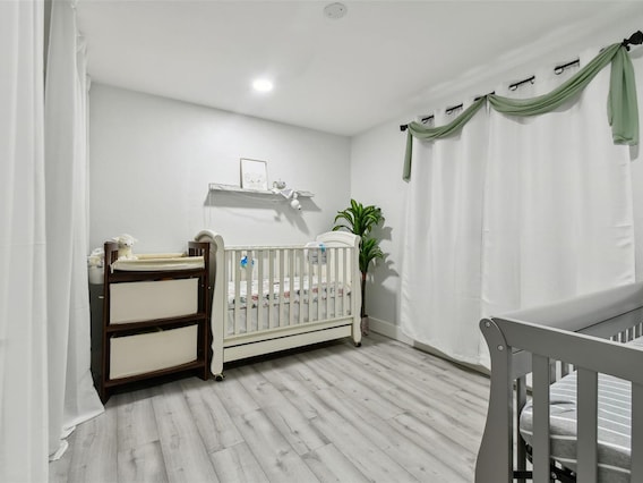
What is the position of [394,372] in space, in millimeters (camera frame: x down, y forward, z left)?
(1016, 2460, -569)

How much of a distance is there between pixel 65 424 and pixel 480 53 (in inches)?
132

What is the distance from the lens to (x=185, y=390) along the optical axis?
7.15 feet

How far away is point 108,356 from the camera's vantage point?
2026 mm

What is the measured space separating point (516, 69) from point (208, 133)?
262 cm

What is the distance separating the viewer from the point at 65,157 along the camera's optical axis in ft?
5.01

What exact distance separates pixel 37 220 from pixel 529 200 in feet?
8.32

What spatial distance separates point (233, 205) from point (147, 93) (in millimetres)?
1196

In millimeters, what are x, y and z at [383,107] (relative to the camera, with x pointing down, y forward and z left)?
(-1285, 3039, -594)

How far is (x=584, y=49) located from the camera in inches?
77.1

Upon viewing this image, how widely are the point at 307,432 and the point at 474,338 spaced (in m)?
1.46

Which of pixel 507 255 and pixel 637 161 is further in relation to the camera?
pixel 507 255

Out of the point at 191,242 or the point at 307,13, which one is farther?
the point at 191,242

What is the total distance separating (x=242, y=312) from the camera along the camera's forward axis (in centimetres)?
248

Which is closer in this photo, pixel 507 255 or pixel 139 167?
pixel 507 255

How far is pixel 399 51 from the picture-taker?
2.12m

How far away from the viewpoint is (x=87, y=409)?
185 cm

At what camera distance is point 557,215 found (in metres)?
1.99

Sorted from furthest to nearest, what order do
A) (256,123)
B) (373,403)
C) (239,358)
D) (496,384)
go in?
(256,123), (239,358), (373,403), (496,384)

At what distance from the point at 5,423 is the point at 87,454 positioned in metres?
0.93

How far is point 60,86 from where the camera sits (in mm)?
1525

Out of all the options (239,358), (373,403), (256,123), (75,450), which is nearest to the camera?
(75,450)

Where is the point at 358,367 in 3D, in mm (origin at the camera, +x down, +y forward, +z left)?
(1016, 2552, -298)
